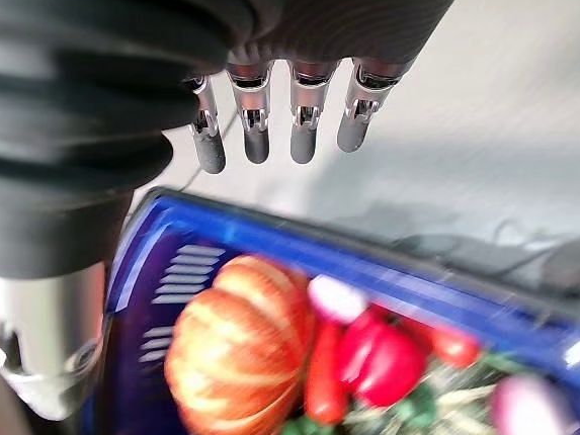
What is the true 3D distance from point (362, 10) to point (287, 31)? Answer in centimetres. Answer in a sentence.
The real-world distance between point (362, 10) and point (287, 31) is approximately 2 centimetres.

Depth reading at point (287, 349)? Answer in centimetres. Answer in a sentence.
The estimated depth of point (287, 349) from the camera is 33 centimetres.

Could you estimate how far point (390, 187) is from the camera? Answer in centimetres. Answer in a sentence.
Seen from the camera, point (390, 187) lies at a depth of 58 centimetres.

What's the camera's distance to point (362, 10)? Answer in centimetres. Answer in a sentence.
The distance from the camera to point (362, 10) is 8 centimetres.

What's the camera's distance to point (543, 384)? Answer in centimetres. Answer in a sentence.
The distance between the lens and point (543, 384) is 28 centimetres.

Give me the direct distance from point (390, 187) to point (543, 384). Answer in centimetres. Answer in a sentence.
The distance separating point (390, 187) and point (543, 384) is roughly 37 centimetres.

